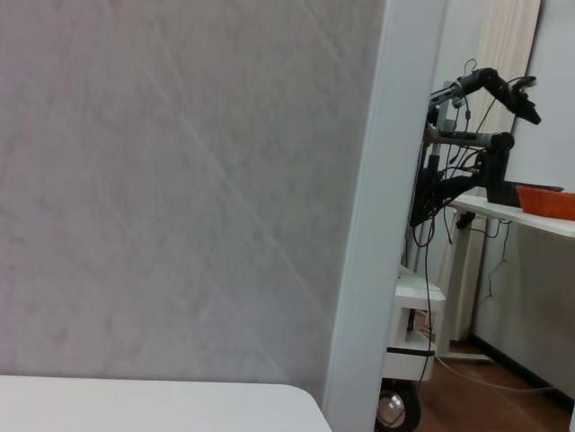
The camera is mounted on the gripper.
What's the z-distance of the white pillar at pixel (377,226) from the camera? 0.58 m.
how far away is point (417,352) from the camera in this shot 2.18 m, roughly.
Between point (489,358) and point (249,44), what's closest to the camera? That's point (249,44).
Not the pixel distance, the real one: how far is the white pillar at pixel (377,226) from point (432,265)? approx 2.71 m
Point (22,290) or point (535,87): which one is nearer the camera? Point (22,290).
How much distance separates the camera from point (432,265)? Roughly 3.18 m from the viewpoint.
